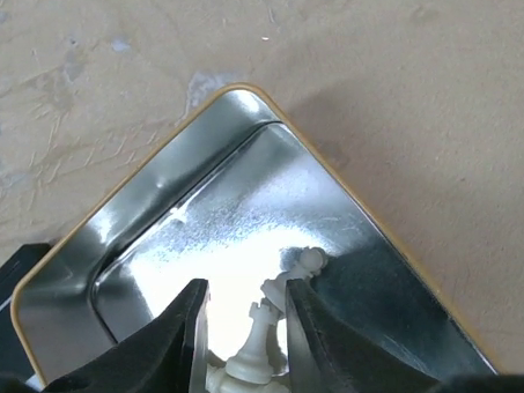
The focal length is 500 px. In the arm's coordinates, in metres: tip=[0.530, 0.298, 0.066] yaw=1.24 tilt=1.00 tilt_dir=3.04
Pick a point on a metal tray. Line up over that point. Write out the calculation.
Metal tray: pixel (237, 198)
Where the gripper would land: (274, 286)
Error right in the picture ~ -0.019 m
Error up in the picture ~ 0.034 m
Picture right, in the arm's axes = (cos(yaw), sin(yaw)) = (cos(1.24), sin(1.24)) = (0.325, 0.946)
Picture up, in the arm's axes = (-sin(yaw), cos(yaw)) = (-0.946, 0.325)
Move = error right * picture right + error up * picture up = -0.019 * (0.325, 0.946) + 0.034 * (-0.946, 0.325) = (-0.038, -0.007) m
Target = tip + move = (0.530, 0.298) + (-0.038, -0.007) = (0.492, 0.291) m
Length of the move = sqrt((-0.038)**2 + (-0.007)**2) = 0.039 m
Already lined up (within 0.02 m)? 0.039 >= 0.02, so no
